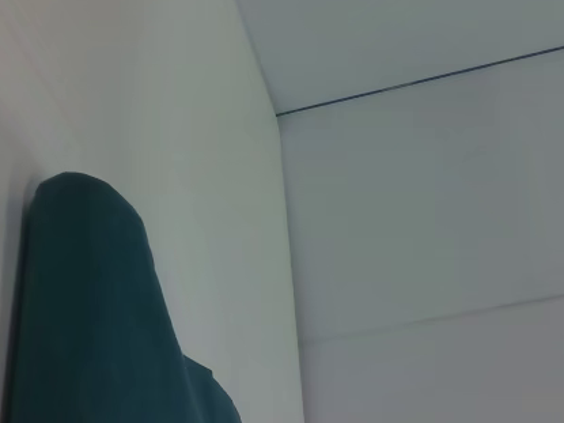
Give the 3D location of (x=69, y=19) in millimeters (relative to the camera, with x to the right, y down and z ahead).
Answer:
(-117, -106, 455)

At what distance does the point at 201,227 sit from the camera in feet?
2.12

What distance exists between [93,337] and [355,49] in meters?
0.90

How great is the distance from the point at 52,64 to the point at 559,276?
0.71 metres

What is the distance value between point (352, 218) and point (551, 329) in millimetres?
290

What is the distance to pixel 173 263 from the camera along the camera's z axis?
551 mm

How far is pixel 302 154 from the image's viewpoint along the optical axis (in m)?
1.19

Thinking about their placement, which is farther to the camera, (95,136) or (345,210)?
(345,210)

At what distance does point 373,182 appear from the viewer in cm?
112.1

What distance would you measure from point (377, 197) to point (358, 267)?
10.8 cm

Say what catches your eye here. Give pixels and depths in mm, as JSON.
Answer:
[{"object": "shirt", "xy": [118, 395], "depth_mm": 295}]

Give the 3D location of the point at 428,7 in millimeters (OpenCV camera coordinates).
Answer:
(190, -265, 1094)

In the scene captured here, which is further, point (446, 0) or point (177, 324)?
point (446, 0)

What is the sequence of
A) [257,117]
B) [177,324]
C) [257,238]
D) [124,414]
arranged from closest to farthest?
1. [124,414]
2. [177,324]
3. [257,238]
4. [257,117]

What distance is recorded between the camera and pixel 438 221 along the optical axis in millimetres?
1056

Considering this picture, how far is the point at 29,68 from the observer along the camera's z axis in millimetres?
387

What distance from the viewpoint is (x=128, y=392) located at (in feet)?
0.98

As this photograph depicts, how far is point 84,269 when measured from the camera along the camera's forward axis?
0.32 m
